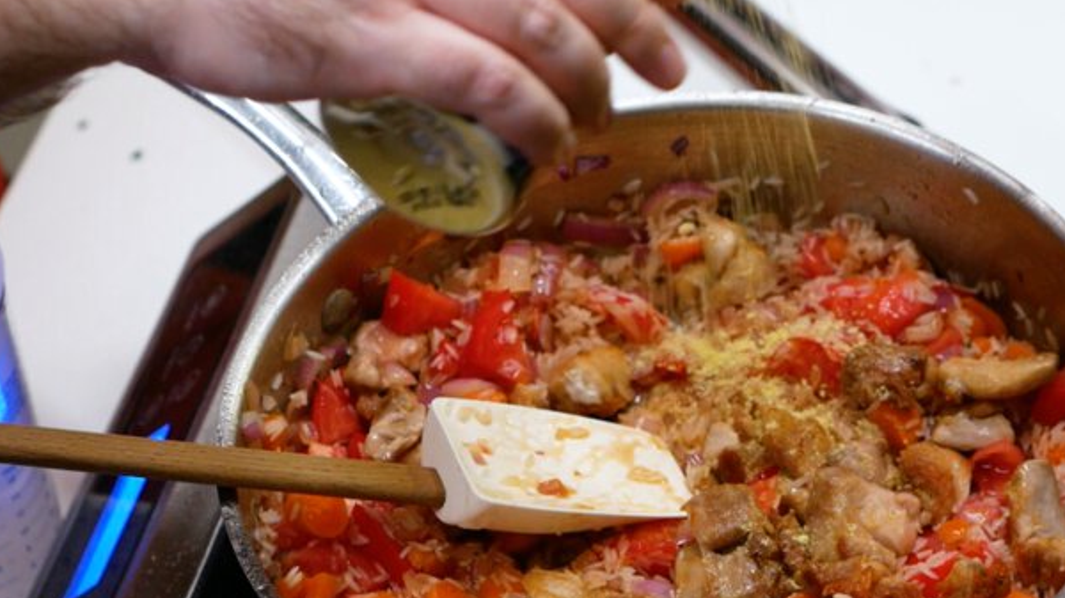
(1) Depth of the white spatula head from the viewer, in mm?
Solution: 861 mm
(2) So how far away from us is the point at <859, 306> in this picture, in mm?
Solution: 927 mm
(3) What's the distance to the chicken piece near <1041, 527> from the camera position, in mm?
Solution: 840 mm
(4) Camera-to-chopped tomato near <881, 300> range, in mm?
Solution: 928 mm
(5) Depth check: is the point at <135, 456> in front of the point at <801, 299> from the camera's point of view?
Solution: yes
